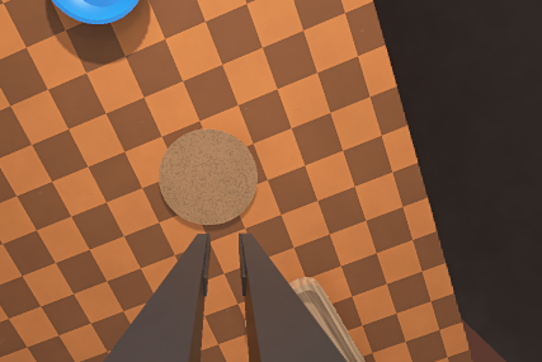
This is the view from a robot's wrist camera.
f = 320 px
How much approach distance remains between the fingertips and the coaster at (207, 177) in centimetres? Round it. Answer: 11 cm
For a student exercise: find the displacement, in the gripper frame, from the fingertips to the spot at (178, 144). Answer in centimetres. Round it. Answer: left by 4 cm, up by 3 cm, forward by 11 cm
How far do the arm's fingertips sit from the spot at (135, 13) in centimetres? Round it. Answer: 19 cm
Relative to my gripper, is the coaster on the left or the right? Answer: left
